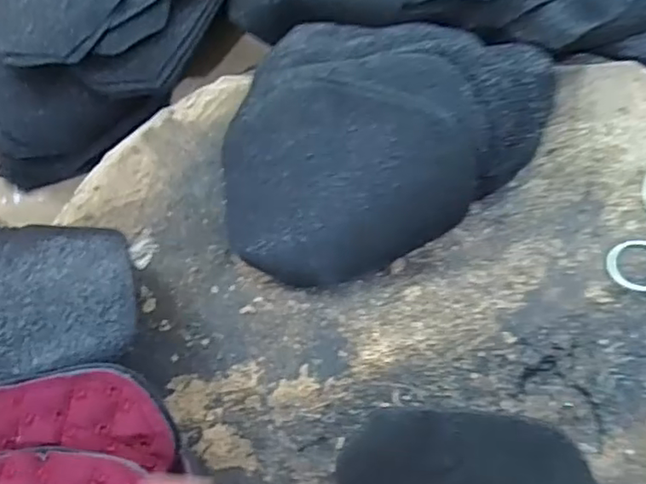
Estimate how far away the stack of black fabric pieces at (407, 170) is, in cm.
25.8
